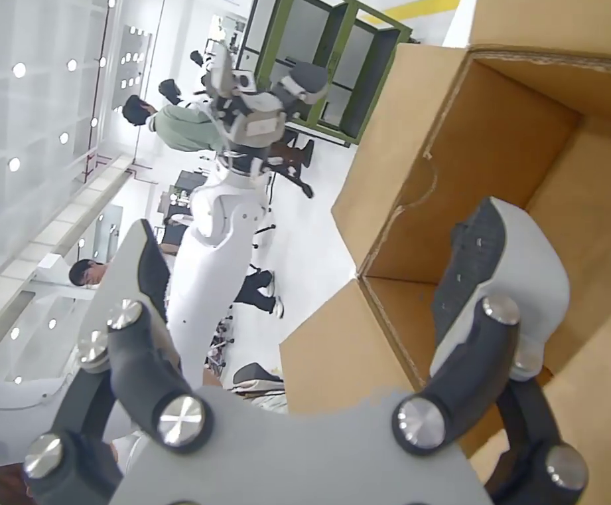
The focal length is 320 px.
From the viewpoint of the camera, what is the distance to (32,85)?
4300 millimetres

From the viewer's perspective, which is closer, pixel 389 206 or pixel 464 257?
pixel 464 257

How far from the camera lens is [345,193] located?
0.37 m

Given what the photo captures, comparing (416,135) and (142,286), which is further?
(416,135)

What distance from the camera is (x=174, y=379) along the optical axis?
7.3 cm

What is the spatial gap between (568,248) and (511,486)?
0.29 metres

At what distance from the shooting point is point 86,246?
19.204ft

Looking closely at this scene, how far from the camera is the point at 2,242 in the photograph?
185.40 inches

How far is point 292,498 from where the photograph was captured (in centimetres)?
5.5

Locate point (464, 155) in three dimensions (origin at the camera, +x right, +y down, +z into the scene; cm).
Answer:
(15.0, -9.1, 28.1)

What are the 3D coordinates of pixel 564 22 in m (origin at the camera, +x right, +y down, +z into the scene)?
(0.139, -0.121, 0.137)

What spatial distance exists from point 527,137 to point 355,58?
165.3 centimetres

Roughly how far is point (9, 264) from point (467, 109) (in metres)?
6.70

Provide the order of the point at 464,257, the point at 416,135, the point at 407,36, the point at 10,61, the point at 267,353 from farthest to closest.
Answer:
1. the point at 10,61
2. the point at 267,353
3. the point at 407,36
4. the point at 416,135
5. the point at 464,257

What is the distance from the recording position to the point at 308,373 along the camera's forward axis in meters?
0.32

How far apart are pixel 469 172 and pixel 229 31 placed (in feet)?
20.50

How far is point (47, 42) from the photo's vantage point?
4.27 metres

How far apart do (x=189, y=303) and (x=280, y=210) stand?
9.228 ft

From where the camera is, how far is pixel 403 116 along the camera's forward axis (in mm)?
281

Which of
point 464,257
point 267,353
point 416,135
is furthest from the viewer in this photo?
point 267,353

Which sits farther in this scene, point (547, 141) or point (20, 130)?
point (20, 130)

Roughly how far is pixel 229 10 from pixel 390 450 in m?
6.70

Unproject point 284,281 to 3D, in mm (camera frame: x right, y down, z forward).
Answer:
(-191, 240, 2775)
